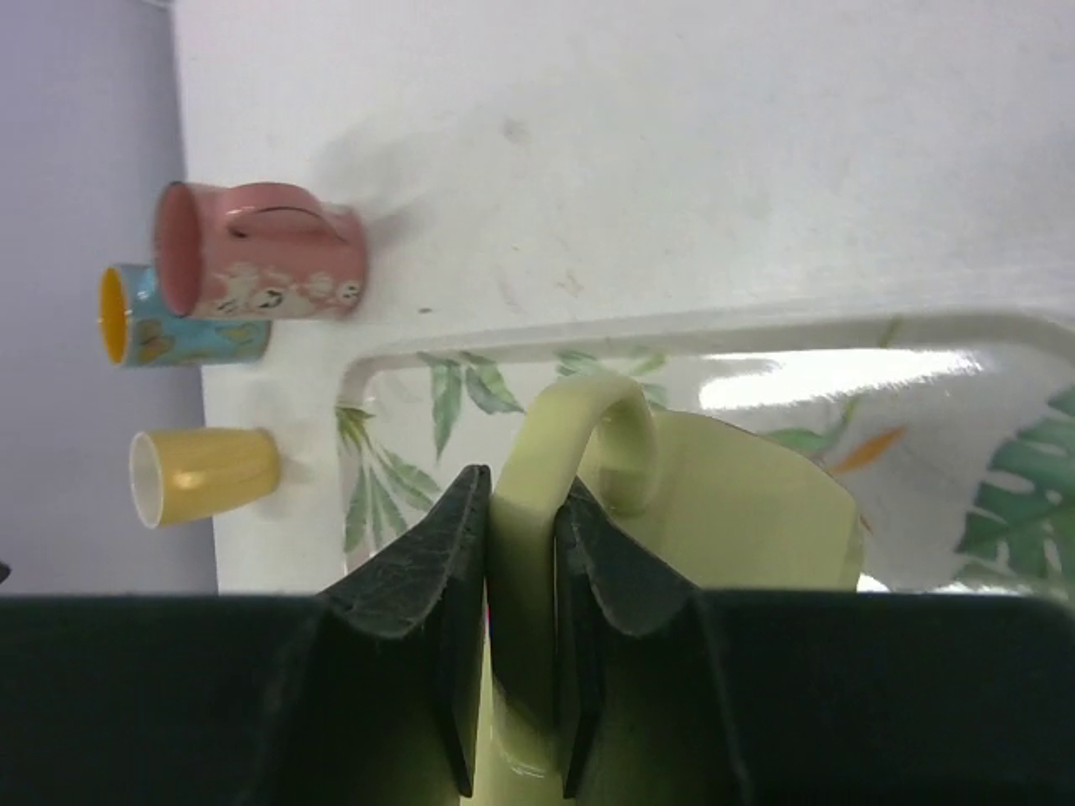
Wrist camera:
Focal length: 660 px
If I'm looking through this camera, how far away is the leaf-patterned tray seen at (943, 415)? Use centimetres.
23.3 centimetres from the camera.

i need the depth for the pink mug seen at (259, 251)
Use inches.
It's about 16.3 inches away.

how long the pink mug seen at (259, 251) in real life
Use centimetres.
close to 14.0 centimetres

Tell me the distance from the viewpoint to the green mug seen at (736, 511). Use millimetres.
150 millimetres or so.

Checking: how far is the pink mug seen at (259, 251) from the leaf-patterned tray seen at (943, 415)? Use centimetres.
~37.9 centimetres

